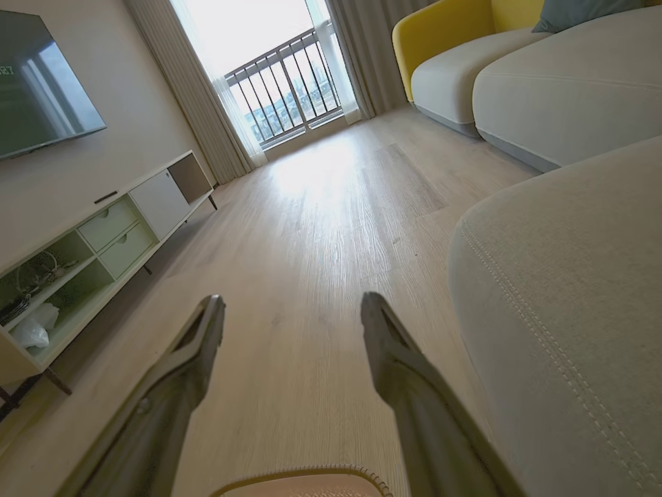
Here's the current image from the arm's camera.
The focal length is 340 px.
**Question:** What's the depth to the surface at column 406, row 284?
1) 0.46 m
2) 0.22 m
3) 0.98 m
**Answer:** 3) 0.98 m

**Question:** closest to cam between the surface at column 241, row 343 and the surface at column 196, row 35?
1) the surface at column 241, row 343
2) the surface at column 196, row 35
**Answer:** 1) the surface at column 241, row 343

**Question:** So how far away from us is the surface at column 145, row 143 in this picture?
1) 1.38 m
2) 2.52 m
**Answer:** 2) 2.52 m

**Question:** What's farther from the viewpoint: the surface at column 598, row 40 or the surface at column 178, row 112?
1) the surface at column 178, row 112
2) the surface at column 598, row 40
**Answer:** 1) the surface at column 178, row 112

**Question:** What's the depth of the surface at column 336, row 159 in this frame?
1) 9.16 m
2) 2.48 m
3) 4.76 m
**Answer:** 2) 2.48 m

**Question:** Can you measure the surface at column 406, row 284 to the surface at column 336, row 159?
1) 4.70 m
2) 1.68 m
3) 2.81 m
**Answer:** 2) 1.68 m

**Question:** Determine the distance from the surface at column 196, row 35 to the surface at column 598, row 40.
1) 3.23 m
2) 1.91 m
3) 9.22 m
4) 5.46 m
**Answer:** 1) 3.23 m

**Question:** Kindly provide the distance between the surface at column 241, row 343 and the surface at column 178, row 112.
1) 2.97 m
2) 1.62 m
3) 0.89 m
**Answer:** 1) 2.97 m

